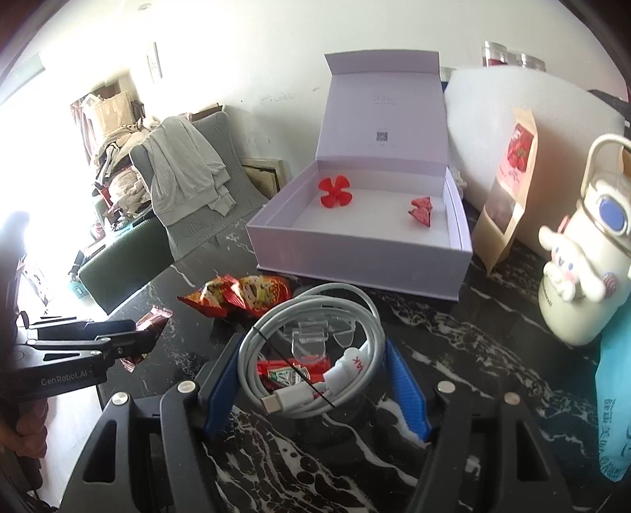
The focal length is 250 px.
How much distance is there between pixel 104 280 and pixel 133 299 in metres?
0.743

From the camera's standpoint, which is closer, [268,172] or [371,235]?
[371,235]

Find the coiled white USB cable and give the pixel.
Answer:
(313, 352)

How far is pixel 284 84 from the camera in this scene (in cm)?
70.6

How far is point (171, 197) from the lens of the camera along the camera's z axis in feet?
2.517

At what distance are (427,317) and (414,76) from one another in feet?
1.456

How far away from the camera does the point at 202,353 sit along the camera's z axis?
20.0 centimetres

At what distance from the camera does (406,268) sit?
0.210 metres

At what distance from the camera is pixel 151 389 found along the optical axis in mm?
169

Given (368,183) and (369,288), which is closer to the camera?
(369,288)

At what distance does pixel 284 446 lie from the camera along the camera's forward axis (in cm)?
13.1

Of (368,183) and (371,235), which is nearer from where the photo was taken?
(371,235)

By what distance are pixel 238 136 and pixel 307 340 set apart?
3.755 feet

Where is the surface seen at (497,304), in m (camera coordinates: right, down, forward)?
(0.184, 0.045, 0.194)

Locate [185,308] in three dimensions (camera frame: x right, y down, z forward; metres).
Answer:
(-0.150, 0.058, 0.249)

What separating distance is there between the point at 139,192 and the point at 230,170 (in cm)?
124.3

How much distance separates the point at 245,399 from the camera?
163mm

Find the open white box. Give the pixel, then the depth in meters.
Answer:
(356, 252), 0.218 meters

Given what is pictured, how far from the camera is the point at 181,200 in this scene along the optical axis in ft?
2.639
